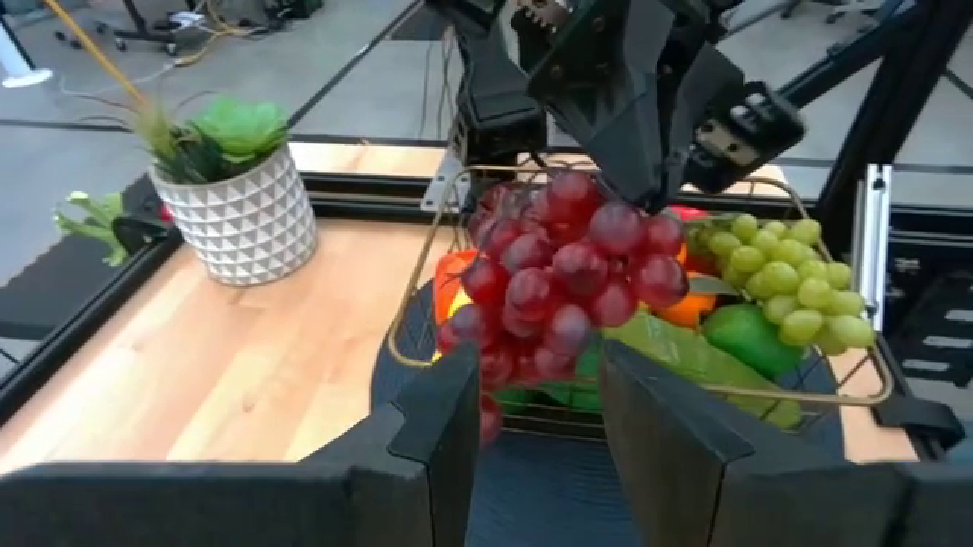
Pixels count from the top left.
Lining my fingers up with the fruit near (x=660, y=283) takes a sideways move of 4.7 cm right.
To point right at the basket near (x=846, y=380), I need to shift 27.7 cm right and 15.7 cm down.
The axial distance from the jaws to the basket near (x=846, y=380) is 24.8 cm.
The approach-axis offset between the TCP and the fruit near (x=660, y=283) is 6.0 cm.
